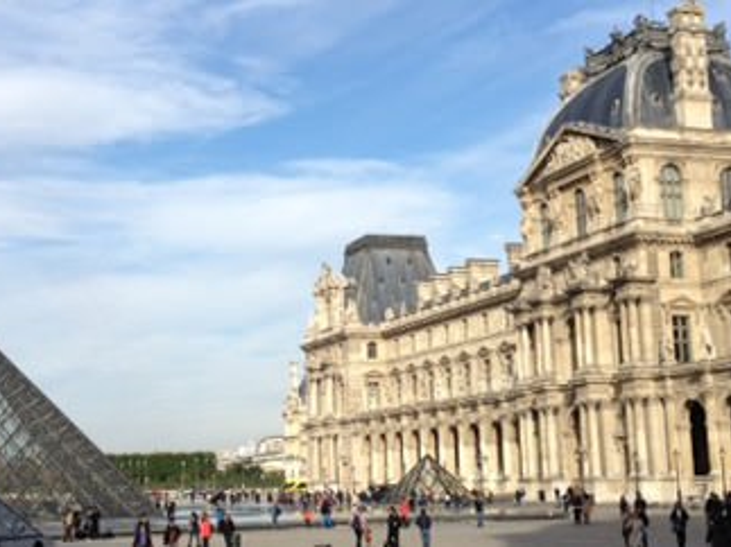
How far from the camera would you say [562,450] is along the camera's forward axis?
5790 centimetres

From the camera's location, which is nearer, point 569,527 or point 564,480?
point 569,527

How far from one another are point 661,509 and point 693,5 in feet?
63.9

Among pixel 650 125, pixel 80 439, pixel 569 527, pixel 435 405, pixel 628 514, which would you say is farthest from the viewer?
pixel 435 405

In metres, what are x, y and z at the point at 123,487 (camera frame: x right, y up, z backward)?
(-7.49, -6.61, -45.81)

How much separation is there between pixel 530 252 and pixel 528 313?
2.73 m

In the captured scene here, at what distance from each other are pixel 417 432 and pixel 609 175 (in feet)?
88.1

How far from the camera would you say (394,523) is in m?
27.0

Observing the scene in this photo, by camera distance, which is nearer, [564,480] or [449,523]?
[449,523]

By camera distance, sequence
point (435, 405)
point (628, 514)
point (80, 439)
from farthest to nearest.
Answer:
point (435, 405) → point (80, 439) → point (628, 514)

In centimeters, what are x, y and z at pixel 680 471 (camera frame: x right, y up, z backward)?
(1103, -694, -5238)

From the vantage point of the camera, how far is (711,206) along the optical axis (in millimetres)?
54417

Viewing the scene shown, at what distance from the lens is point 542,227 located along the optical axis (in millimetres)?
60736

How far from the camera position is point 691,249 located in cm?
5431

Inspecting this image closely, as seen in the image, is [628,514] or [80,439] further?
[80,439]

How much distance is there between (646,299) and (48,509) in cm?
2262

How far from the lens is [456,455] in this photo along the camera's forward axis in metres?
74.6

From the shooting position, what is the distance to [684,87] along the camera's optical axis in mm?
54834

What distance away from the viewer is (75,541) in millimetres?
37628

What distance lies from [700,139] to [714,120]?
61.0 inches

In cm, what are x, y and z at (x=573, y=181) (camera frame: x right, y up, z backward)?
(808, 356, -5791)

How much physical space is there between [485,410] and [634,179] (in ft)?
64.6

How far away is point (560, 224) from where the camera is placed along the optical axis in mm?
58777
